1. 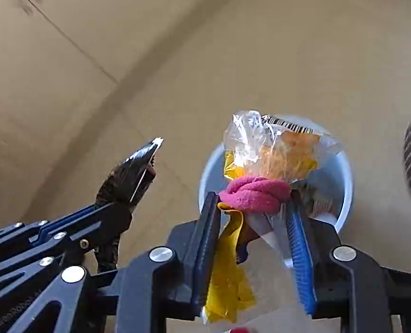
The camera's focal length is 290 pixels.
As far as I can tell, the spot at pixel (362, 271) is 3 inches from the camera.
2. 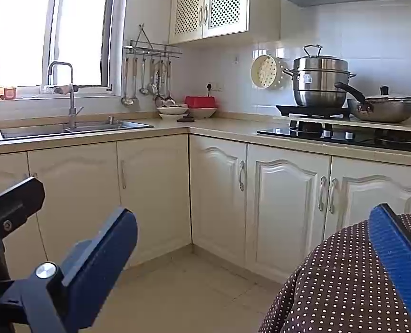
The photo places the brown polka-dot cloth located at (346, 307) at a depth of 13 inches.
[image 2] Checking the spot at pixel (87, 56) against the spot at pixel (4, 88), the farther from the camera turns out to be the spot at pixel (87, 56).
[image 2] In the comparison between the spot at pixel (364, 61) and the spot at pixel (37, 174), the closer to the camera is the spot at pixel (37, 174).
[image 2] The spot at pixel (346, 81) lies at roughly 49 inches from the camera.
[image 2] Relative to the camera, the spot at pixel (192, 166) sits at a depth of 64 inches.
